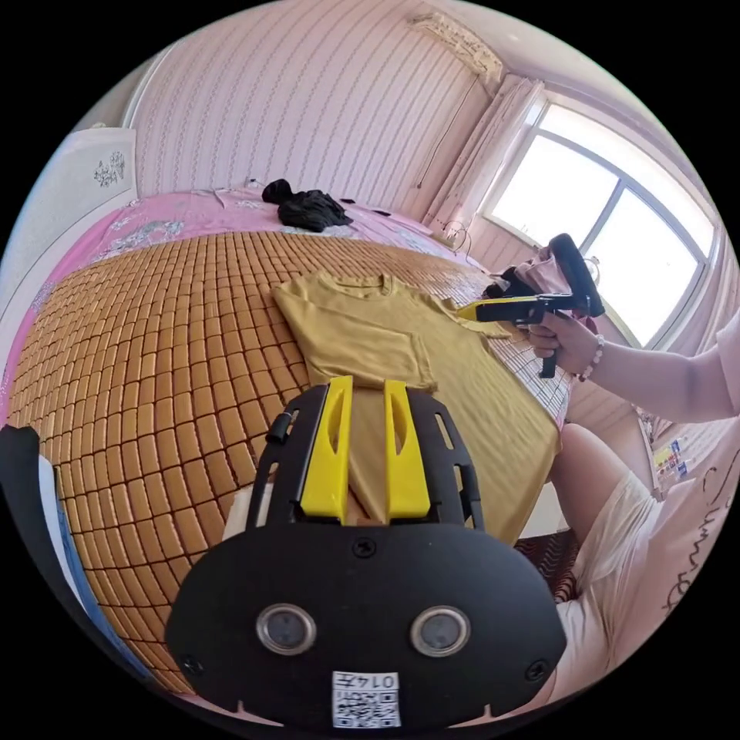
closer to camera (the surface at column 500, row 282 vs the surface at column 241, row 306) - the surface at column 241, row 306
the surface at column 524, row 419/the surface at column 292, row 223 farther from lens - the surface at column 292, row 223
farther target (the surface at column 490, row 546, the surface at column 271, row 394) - the surface at column 271, row 394
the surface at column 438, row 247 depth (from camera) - 1.18 m
